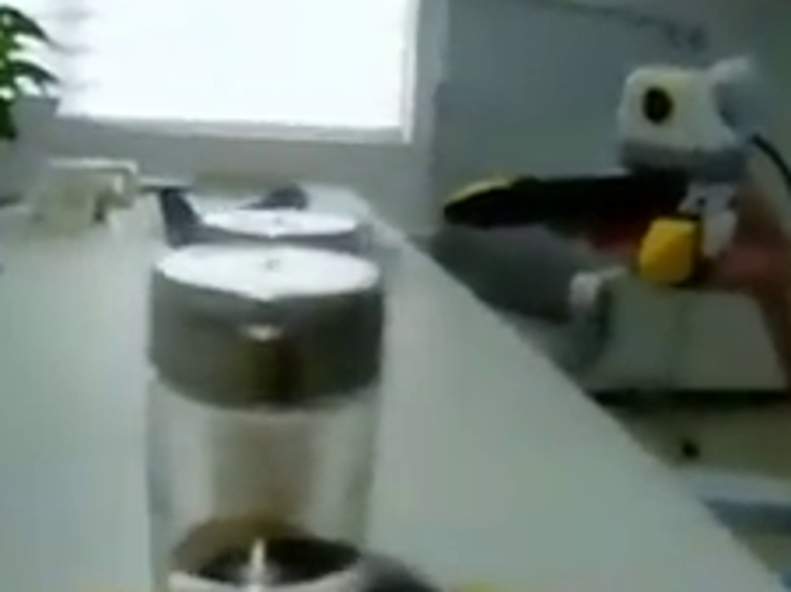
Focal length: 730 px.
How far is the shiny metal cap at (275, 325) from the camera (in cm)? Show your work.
Actual size ~ 5.0 cm
Endpoints: (152, 325), (383, 325)
Apparent size = 383 - 152 = 231 px
Depth = focal length * actual size / apparent size = 730 * 5.0 / 231 = 15.8 cm
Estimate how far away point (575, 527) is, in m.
0.284
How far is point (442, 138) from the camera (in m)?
2.077
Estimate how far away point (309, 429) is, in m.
0.148
